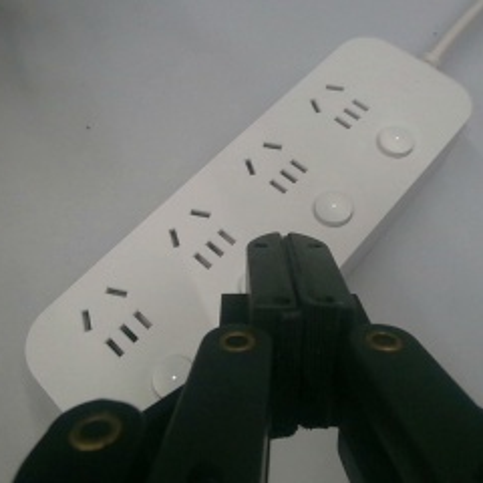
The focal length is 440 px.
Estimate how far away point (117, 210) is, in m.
0.208
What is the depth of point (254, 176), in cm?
17.7
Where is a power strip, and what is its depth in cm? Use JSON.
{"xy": [312, 176], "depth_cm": 17.6}
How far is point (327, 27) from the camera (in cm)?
25.6
